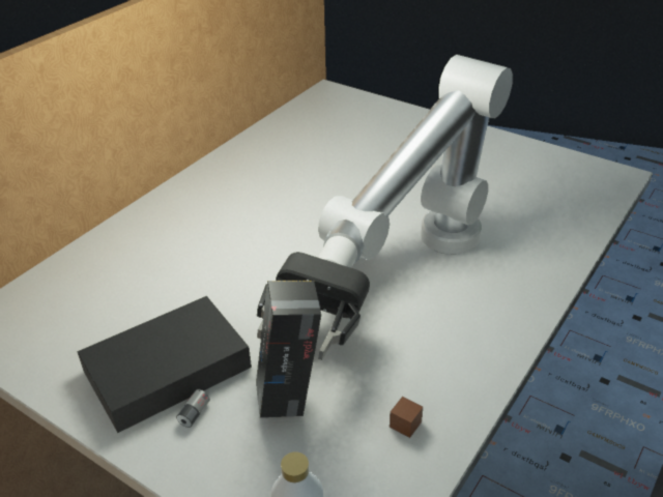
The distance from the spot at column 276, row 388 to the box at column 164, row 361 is 0.191 m.
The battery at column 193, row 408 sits 1.042 m from the camera.
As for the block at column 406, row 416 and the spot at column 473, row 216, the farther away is the spot at column 473, row 216.
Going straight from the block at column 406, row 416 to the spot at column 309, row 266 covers 0.267 m.
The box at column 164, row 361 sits 1.083 m from the camera.
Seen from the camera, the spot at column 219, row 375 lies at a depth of 1.099 m.
